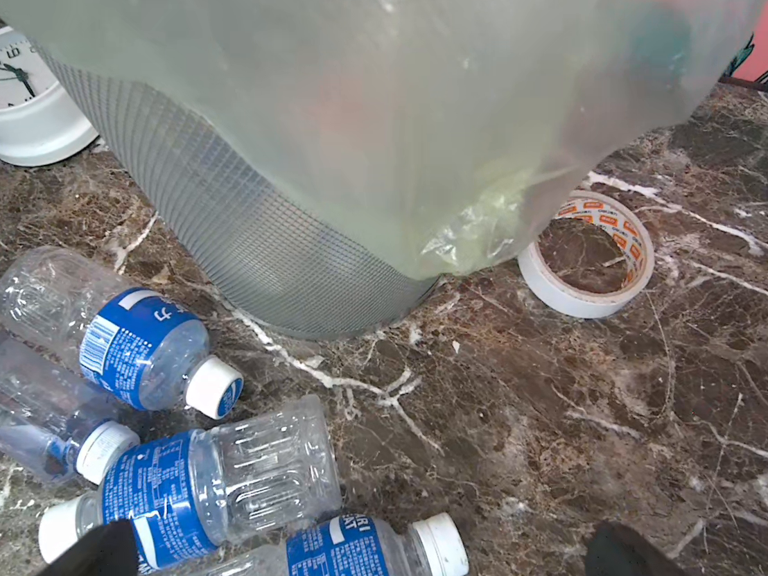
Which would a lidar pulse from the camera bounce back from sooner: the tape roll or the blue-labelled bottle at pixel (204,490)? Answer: the blue-labelled bottle
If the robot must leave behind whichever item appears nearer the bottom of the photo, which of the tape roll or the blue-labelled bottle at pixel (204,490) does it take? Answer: the tape roll
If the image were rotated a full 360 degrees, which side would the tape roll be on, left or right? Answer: right
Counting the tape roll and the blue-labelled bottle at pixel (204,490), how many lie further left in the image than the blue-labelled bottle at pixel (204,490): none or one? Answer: none
